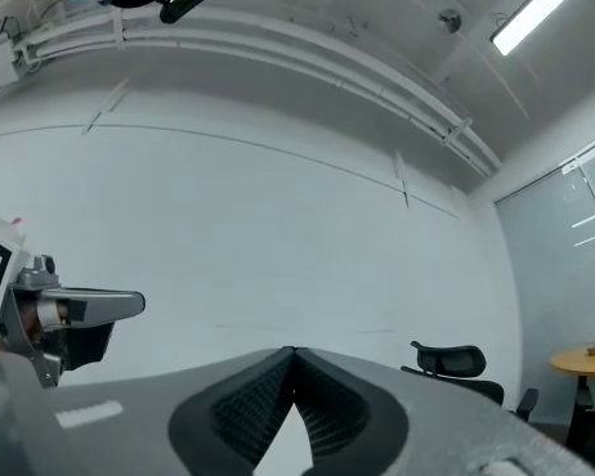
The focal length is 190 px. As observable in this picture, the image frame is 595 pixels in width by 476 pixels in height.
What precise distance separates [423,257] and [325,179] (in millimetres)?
893

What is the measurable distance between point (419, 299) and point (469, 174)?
1979 millimetres

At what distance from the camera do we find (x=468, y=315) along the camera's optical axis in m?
1.24

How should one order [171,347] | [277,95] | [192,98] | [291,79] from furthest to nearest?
1. [291,79]
2. [277,95]
3. [192,98]
4. [171,347]

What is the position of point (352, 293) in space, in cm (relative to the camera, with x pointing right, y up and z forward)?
(29.6, -29.8, 99.7)

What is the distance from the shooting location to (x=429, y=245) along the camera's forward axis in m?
1.34

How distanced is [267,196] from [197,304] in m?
0.65

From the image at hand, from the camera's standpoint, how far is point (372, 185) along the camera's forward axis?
1.35 metres

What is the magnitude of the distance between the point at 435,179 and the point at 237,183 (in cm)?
192.2

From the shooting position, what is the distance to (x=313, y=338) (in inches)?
33.40

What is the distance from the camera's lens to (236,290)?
82.9 cm

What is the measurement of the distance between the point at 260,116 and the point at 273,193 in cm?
69.0

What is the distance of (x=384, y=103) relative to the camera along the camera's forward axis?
129.9 centimetres

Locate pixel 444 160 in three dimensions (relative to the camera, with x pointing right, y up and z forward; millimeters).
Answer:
(1835, 1009, 2049)

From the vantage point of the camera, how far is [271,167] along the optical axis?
44.46 inches

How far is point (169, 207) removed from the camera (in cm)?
86.3

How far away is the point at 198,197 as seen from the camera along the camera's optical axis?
36.58 inches

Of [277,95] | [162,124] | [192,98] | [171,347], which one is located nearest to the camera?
[171,347]

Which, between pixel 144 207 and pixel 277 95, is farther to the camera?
pixel 277 95

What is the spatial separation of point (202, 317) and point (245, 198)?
0.62 m

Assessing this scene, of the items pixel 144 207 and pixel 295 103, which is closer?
pixel 144 207

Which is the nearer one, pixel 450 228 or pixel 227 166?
pixel 227 166

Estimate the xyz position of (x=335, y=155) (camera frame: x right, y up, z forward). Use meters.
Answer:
(0.270, 0.596, 1.340)
